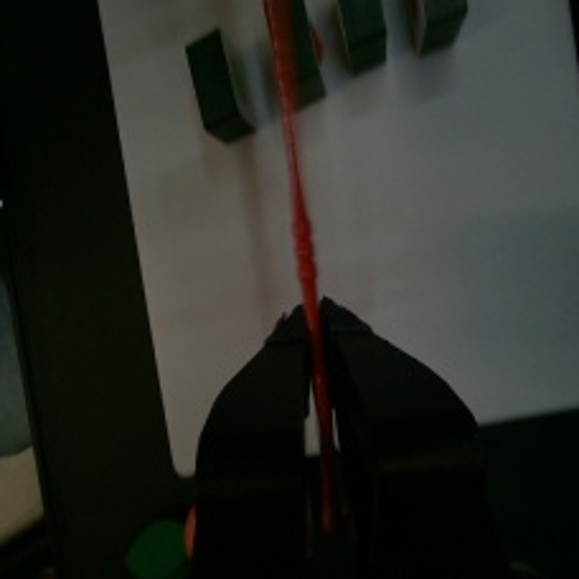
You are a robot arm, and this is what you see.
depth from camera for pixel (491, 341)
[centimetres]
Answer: Roughly 20.5 centimetres from the viewpoint.
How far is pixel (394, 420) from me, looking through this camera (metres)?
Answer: The camera is 0.075 metres from pixel (394, 420).
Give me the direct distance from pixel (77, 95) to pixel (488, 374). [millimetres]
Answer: It comes to 274 millimetres.
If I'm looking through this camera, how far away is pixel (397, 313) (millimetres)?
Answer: 215 millimetres or so.
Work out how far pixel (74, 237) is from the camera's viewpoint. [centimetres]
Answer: The depth is 25.9 centimetres.
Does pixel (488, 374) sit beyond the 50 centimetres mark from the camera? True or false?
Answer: False
